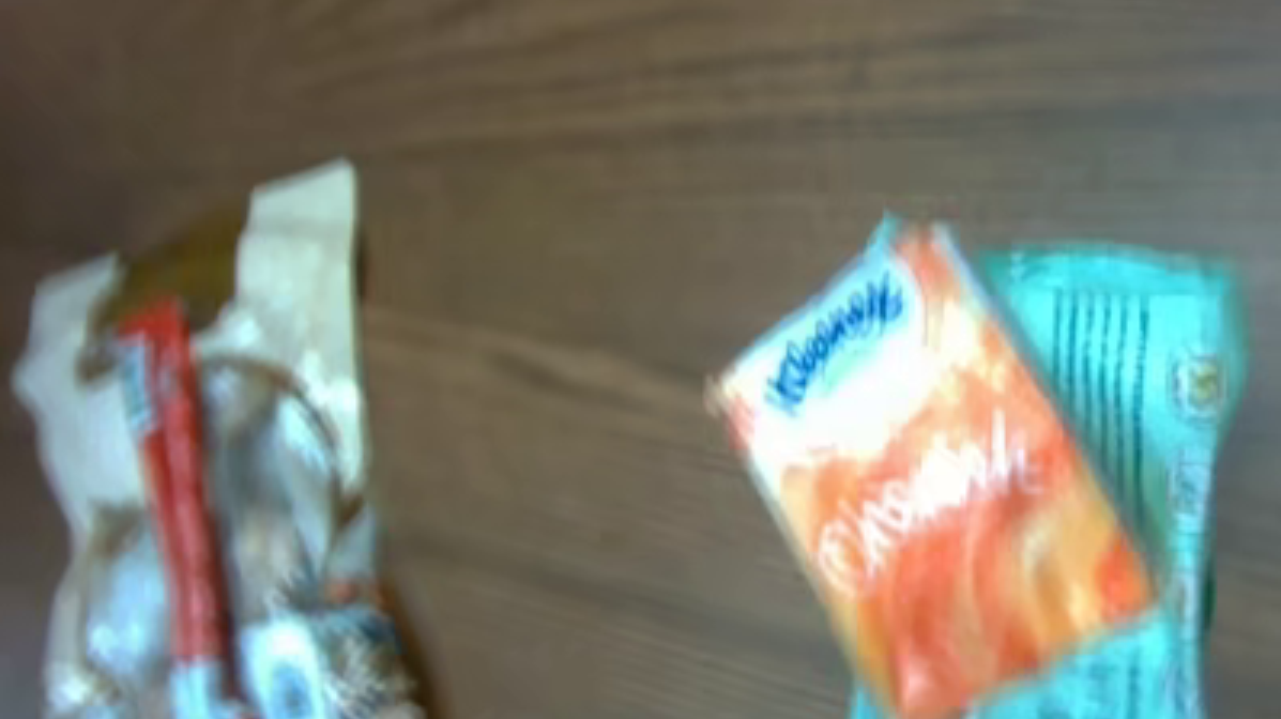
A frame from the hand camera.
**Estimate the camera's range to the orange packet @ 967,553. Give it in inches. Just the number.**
6.8

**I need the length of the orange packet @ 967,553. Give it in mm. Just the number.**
74

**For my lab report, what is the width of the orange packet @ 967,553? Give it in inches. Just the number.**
2.0

